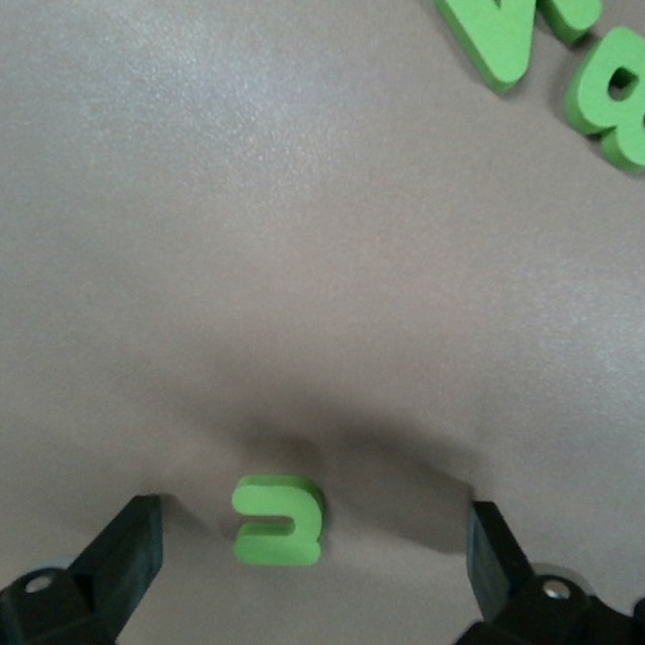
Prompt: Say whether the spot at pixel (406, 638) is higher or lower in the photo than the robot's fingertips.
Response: lower

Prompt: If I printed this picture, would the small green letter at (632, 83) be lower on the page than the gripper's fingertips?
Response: no

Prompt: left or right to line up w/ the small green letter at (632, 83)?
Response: right

